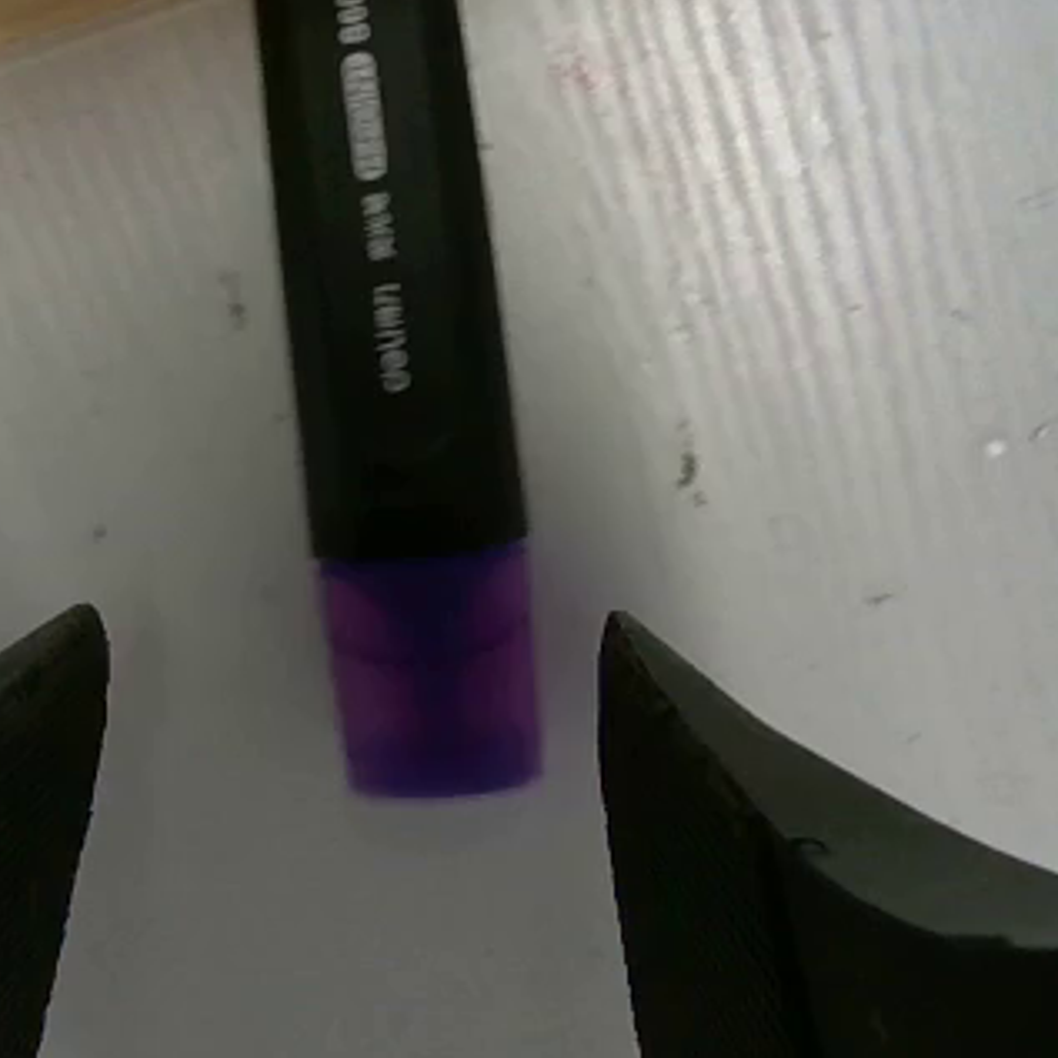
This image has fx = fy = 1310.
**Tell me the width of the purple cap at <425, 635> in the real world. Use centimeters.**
2.5 centimeters.

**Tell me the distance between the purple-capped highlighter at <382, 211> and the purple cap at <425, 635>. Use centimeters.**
5.1 centimeters.

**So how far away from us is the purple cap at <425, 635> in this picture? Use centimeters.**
16.0 centimeters.

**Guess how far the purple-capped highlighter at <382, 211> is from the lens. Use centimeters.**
15.2 centimeters.

